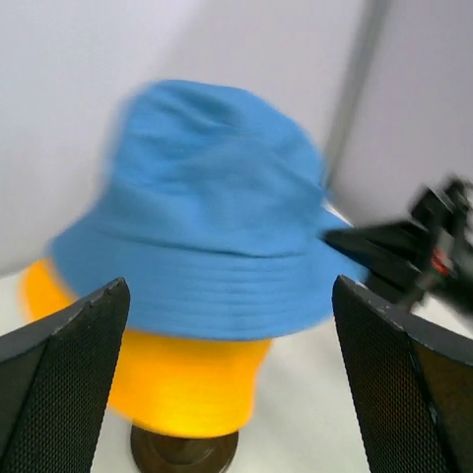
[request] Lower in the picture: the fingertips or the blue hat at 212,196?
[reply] The fingertips.
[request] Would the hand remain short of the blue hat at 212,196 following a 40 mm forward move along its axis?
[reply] Yes.
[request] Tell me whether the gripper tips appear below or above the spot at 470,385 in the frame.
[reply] Above.
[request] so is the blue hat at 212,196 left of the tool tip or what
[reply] Yes.
